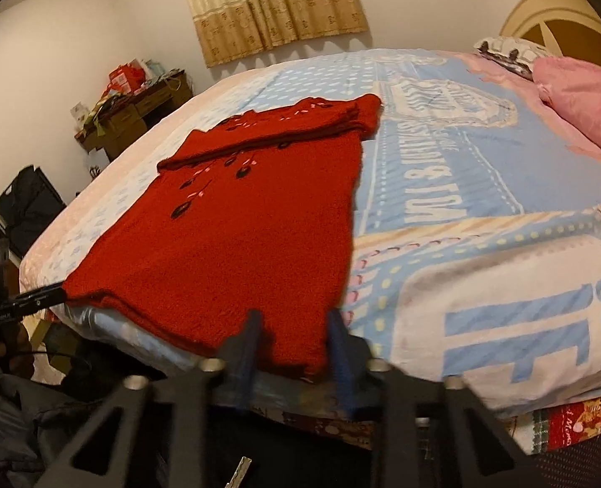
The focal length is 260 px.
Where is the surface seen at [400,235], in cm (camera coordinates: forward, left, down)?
(16.4, -6.6, -0.6)

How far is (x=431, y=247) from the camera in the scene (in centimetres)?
14.5

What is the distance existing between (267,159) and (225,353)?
27.5 centimetres

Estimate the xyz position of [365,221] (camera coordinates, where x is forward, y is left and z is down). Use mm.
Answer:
(186, -47, -16)

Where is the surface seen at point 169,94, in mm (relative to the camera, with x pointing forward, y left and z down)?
(1980, 1250, -1458)

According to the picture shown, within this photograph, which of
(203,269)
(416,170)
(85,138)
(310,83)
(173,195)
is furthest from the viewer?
(85,138)

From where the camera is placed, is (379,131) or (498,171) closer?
(498,171)

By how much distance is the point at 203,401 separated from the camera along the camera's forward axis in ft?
0.189

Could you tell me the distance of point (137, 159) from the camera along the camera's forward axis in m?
0.603

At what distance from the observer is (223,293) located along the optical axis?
0.152m

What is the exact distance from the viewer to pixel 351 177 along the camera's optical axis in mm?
232

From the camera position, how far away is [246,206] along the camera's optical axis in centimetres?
23.1

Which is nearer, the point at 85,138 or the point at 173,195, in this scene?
the point at 173,195

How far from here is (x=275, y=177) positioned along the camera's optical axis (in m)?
0.265

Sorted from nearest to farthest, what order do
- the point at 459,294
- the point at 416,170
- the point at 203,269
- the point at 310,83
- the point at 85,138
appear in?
1. the point at 459,294
2. the point at 203,269
3. the point at 416,170
4. the point at 310,83
5. the point at 85,138

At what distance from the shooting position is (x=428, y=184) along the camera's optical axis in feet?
0.681

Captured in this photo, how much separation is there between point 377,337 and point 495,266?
0.080 meters

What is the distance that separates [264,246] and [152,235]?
0.490ft

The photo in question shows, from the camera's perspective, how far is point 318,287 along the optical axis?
139 millimetres

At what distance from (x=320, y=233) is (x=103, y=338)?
23.2 cm

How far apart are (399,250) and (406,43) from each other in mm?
2215

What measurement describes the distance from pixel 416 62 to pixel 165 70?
2747mm
